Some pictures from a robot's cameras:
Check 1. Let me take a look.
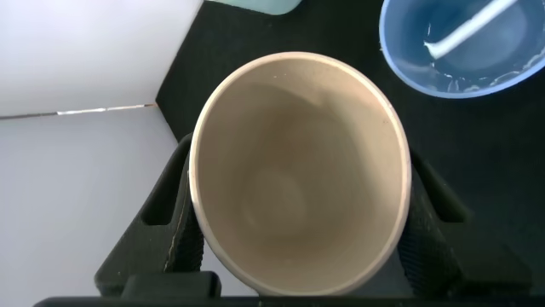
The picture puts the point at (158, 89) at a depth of 49.4cm.
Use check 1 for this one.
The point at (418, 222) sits 8.1cm from the camera.
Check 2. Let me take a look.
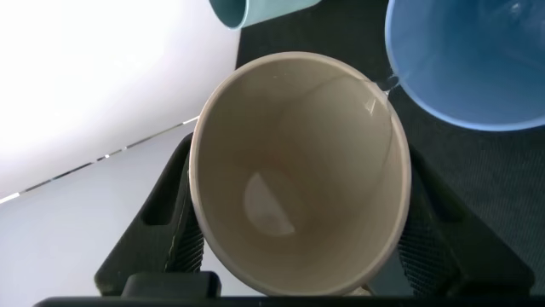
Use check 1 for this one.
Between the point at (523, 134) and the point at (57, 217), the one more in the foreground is the point at (523, 134).
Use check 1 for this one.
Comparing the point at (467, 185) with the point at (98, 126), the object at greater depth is the point at (98, 126).
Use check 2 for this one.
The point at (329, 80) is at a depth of 9.5cm.
